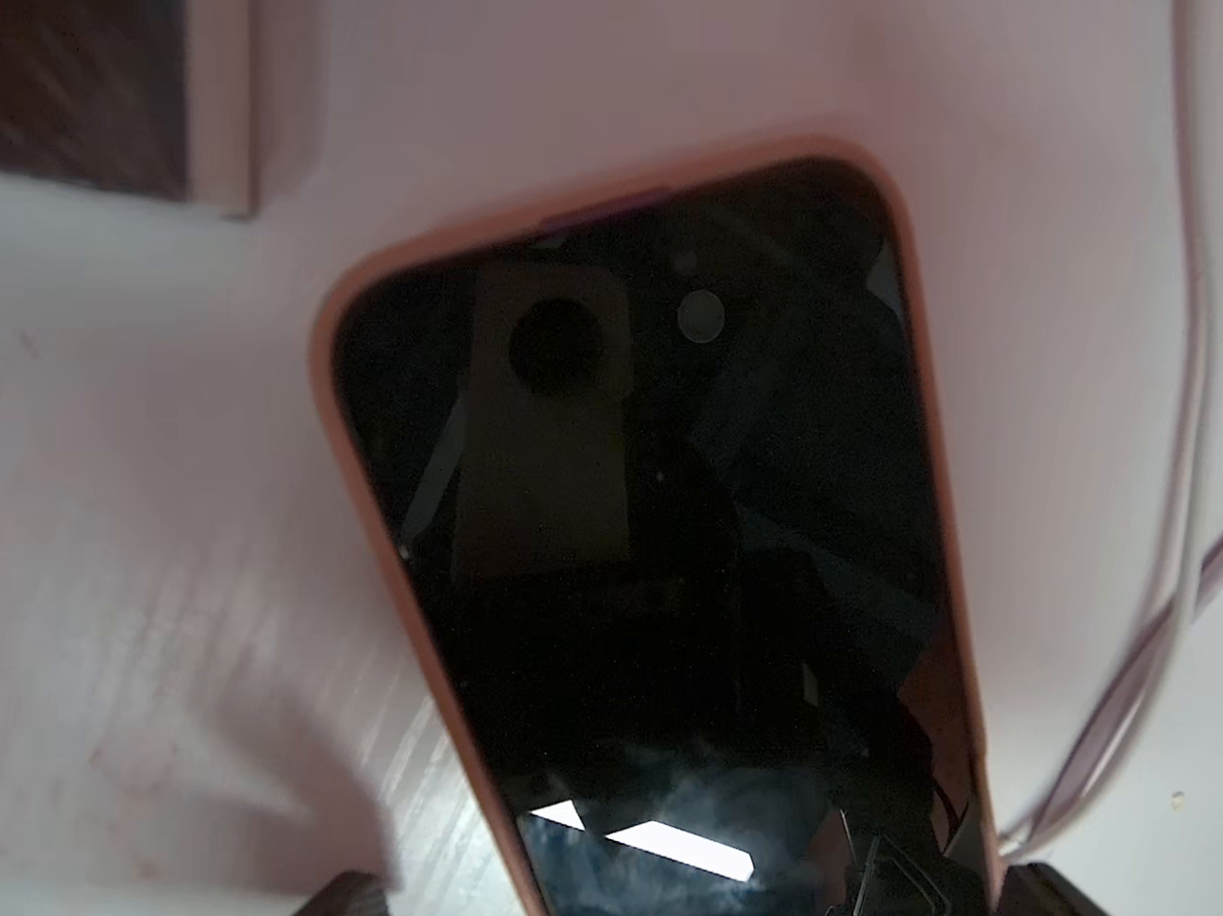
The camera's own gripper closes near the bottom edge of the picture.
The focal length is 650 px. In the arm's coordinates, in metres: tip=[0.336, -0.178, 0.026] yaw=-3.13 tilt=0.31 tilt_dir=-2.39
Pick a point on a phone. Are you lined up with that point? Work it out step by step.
Phone: at (626, 381)
Spot straight below the gripper: (684, 860)
Offset right in the picture: about -0.006 m
Offset up in the picture: about 0.069 m
Picture right, in the arm's axes = (cos(yaw), sin(yaw)) = (cos(-3.13), sin(-3.13)) = (-1.000, -0.012)
Picture up, in the arm's axes = (-sin(yaw), cos(yaw)) = (0.012, -1.000)
Move = offset right * picture right + offset up * picture up = -0.006 * (-1.000, -0.012) + 0.069 * (0.012, -1.000) = (0.007, -0.069) m
New position = tip + move = (0.336, -0.178) + (0.007, -0.069) = (0.343, -0.247) m
Length of the move = sqrt(0.007^2 + (-0.069)^2) = 0.069 m
Lined up (within 0.02 m)? 0.069 >= 0.02, so no
